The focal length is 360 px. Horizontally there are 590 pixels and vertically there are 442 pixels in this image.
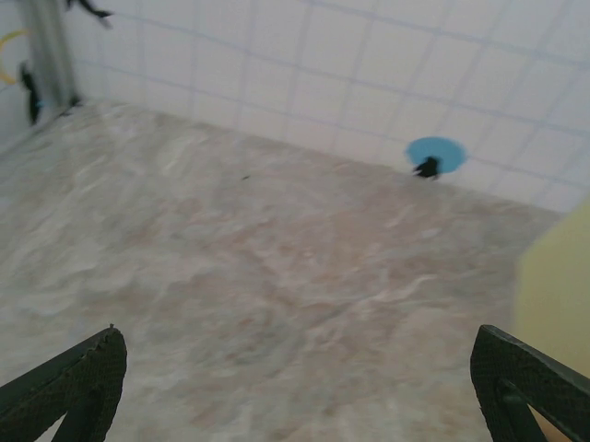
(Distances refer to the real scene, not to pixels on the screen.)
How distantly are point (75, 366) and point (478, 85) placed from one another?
1.751ft

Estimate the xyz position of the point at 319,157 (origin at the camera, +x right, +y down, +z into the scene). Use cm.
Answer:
(3.7, -9.5, 53.0)

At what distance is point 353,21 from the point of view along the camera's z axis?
0.44 metres

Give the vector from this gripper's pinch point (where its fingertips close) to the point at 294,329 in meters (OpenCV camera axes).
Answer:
(-0.001, 0.062, 0.227)

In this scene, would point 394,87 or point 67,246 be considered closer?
point 67,246

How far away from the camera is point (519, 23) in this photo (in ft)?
1.37

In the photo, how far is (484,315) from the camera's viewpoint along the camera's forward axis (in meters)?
0.38

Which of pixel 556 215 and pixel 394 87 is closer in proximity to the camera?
pixel 394 87

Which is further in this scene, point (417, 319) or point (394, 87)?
point (394, 87)

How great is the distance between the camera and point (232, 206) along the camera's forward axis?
0.42m

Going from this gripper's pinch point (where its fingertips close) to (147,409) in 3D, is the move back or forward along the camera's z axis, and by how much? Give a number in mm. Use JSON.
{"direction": "forward", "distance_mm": 159}

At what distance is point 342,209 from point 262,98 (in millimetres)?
207

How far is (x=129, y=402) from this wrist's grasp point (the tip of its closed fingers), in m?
0.22

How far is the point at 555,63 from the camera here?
440 mm

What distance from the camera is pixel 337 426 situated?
0.888 feet

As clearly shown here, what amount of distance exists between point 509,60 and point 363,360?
40.6cm

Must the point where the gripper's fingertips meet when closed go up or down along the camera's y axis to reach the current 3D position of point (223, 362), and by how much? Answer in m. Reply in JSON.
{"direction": "down", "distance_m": 0.079}

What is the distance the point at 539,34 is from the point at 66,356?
1.792 feet

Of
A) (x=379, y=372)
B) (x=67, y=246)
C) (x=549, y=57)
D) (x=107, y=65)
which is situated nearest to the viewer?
(x=379, y=372)

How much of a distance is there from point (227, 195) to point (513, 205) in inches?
16.68

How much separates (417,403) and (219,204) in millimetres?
281

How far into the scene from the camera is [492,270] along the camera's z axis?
1.408ft

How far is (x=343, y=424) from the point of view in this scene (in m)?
0.27

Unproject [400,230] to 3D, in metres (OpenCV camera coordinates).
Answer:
(0.132, 0.010, 0.448)

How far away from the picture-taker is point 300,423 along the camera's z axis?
0.27 m

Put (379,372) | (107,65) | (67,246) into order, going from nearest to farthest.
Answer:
(379,372), (67,246), (107,65)

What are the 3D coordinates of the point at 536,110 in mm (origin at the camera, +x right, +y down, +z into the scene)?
(328, -151, 482)
